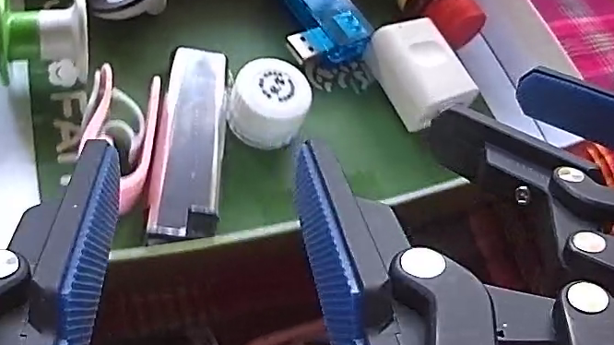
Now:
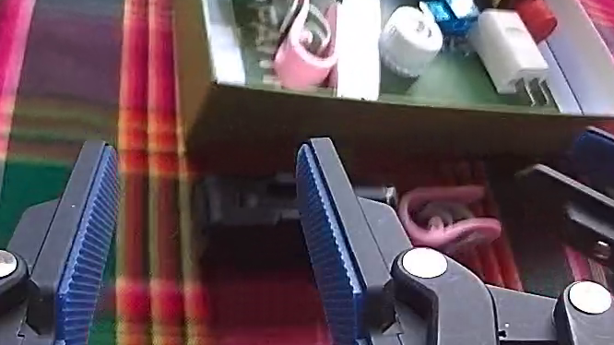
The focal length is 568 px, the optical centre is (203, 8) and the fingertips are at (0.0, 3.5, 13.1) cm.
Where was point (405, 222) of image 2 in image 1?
out of view
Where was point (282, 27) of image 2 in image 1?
[81, 127]
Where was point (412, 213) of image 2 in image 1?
out of view
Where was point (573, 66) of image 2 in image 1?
[514, 57]
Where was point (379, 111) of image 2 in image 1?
[201, 251]
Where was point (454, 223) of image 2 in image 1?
out of view
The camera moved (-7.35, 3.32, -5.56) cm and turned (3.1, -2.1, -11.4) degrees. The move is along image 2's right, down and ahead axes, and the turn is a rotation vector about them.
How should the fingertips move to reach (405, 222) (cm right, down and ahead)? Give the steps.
Same point in image 1: out of view, so can't triangulate
Estimated depth ≈ 17.4 cm
Right of the camera ≈ 6.9 cm
Down from the camera ≈ 7.2 cm
From the fingertips = (right, down, depth) - fingertips = (6.9, 7.2, 17.4) - (0.0, 3.5, 13.1) = (6.9, 3.7, 4.3) cm
Between the fingers? no
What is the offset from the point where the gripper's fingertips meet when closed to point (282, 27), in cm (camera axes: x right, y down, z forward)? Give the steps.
Same point in image 1: (81, 127)
Lens distortion: small
Without the rotation = (81, 127) rotated by (-3.1, 2.1, 11.4) degrees = (77, 134)
Shift in x = 77 - 282 = -205 px
Pixels from centre = 77 - 203 = -126 px
Depth = (focal length * move right - pixels from centre * move ahead) / shift = (568 * (-7.35) - (-126) * (-5.56)) / (-205) = (-4174.8 - 700.56) / (-205) = -4875.36 / (-205) = 23.8 cm
Right of the camera = (x - centre x) * depth / focal length = (282 - 203) * 23.8 / 568 = 3.3 cm
Down from the camera = (y - centre y) * depth / focal length = (27 - 8) * 23.8 / 568 = 0.8 cm
From the fingertips = (right, down, depth) - fingertips = (3.3, 0.8, 23.8) - (0.0, 3.5, 13.1) = (3.3, -2.7, 10.7) cm
Between the fingers? no
